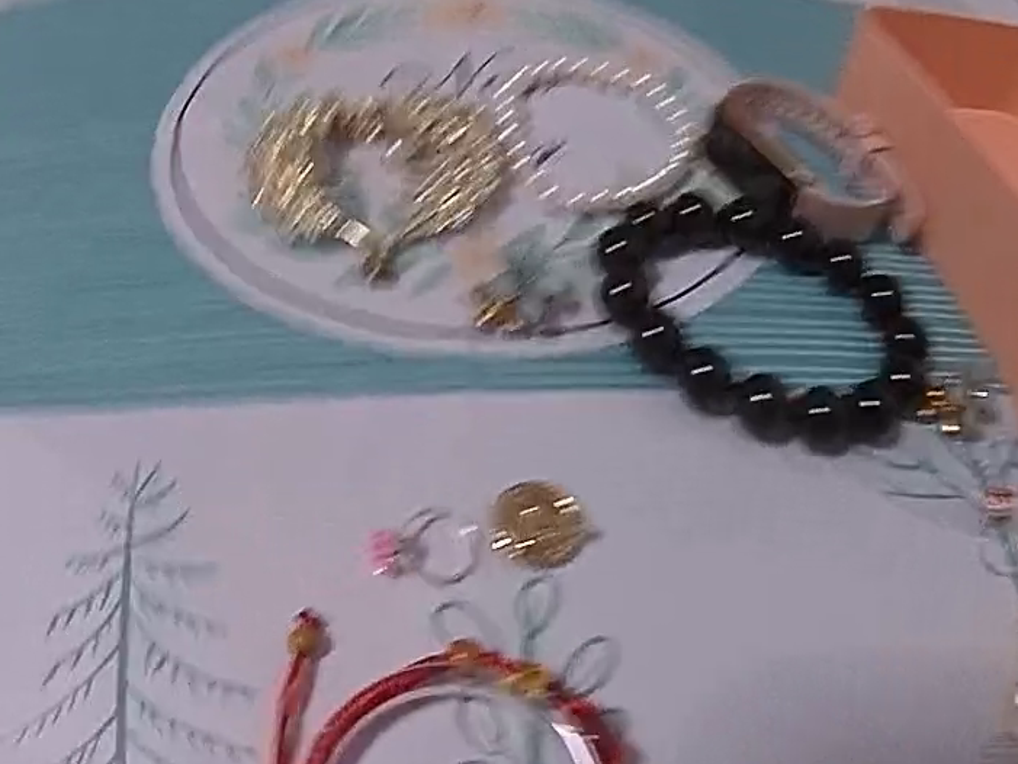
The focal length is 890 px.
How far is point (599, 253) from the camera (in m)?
0.229
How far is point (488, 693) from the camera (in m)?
0.179
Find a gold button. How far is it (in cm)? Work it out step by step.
Pixel: (535, 520)
Edges: (493, 509), (588, 540)
Apparent size = sqrt((588 - 493)**2 + (540 - 509)**2) = 100 px
Physical size ~ 2.2 cm
Depth = focal length * physical size / apparent size = 890 * 2.2 / 100 = 19.6 cm
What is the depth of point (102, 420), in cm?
20.4
